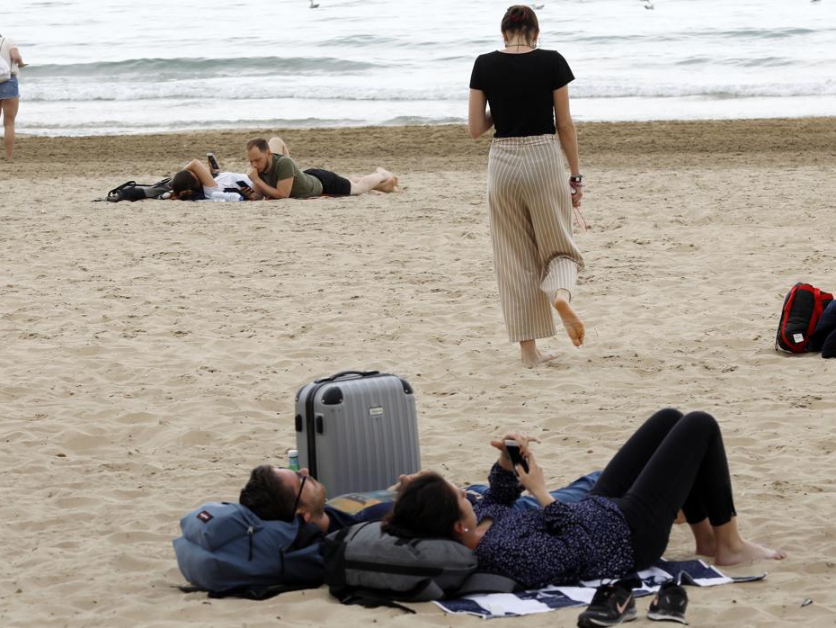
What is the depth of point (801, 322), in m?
14.039
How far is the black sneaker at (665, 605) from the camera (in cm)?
757.0
